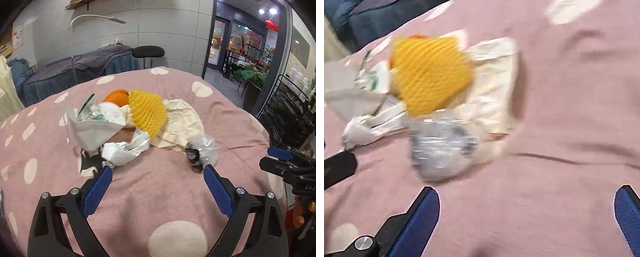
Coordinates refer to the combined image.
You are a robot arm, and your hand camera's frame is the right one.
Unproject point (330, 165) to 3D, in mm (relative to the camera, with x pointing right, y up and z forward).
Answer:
(-105, -25, 158)

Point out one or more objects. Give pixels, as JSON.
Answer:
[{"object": "clear plastic bag", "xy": [447, 149]}]

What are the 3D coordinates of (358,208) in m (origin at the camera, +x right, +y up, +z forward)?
(-0.121, -0.075, 0.223)

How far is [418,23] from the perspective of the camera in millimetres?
537

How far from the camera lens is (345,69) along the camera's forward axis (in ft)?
1.129

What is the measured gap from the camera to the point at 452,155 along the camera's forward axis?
202mm

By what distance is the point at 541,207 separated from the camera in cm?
13.9

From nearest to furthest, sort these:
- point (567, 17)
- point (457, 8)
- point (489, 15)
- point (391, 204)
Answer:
point (391, 204), point (567, 17), point (489, 15), point (457, 8)

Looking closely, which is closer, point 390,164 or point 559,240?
point 559,240

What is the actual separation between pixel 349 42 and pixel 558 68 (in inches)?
91.10

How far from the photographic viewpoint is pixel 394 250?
0.076 meters

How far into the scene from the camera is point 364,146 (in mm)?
298

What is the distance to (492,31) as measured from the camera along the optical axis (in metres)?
0.341

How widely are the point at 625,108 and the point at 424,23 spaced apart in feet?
1.524

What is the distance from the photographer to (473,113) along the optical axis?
0.265 metres

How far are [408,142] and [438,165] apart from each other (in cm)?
9.1

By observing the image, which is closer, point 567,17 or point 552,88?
point 552,88

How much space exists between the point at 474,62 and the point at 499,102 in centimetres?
8.4
